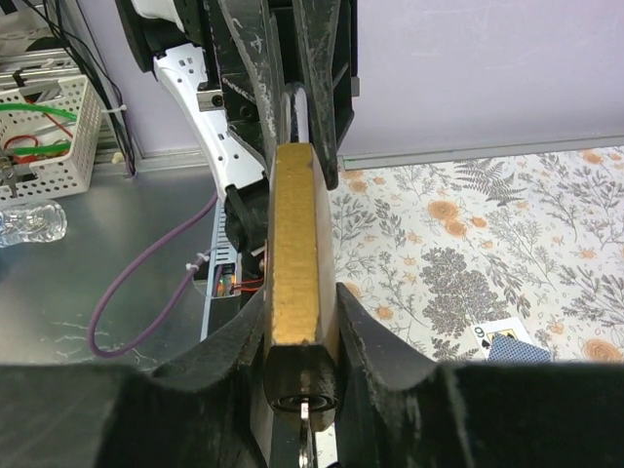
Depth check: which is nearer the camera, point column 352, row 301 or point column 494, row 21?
point column 352, row 301
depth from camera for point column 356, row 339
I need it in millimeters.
91 mm
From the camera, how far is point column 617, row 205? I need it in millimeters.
641 mm
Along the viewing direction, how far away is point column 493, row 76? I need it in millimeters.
744 mm
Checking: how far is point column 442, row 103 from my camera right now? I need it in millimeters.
776 mm
